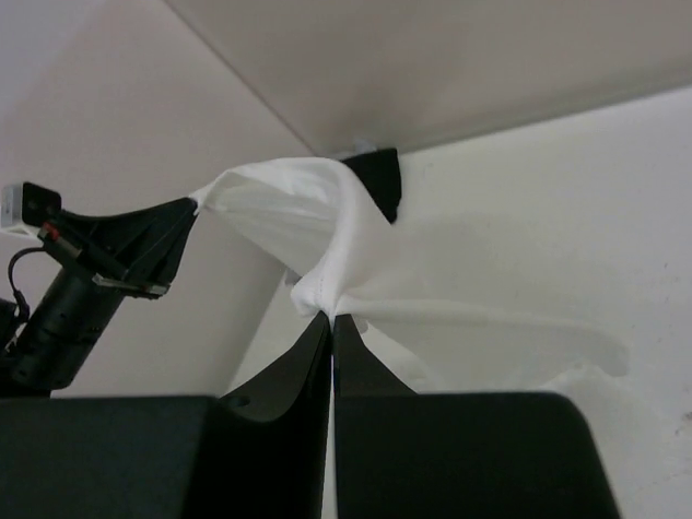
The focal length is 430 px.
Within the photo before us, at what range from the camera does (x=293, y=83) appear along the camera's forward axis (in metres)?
0.890

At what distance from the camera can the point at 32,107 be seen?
692mm

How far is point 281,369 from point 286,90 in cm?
91.7

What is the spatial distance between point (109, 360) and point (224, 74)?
0.628m

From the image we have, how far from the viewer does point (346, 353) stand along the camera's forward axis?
0.101 m

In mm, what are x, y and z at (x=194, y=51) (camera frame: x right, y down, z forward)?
(-314, -430, 887)

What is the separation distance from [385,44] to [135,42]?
47.4 centimetres

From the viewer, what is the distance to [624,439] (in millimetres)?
402

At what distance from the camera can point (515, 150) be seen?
703mm

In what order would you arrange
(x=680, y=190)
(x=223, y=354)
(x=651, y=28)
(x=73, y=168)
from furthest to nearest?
(x=223, y=354)
(x=73, y=168)
(x=651, y=28)
(x=680, y=190)

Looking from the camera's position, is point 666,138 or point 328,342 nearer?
point 328,342

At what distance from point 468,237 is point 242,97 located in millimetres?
614

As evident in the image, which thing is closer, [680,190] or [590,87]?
[680,190]

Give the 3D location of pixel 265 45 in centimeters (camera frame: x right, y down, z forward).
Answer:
(-15.5, -41.0, 82.1)

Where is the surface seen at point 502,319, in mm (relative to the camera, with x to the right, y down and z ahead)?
(197, 76, 539)

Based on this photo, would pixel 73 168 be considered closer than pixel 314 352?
No

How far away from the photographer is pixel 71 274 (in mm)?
364

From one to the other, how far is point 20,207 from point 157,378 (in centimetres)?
53.2

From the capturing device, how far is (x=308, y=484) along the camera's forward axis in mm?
64

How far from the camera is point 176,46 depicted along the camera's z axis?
86.0cm

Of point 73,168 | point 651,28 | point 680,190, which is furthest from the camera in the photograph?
point 73,168

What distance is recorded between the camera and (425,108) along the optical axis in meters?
0.800

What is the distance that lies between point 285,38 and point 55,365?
0.661 meters
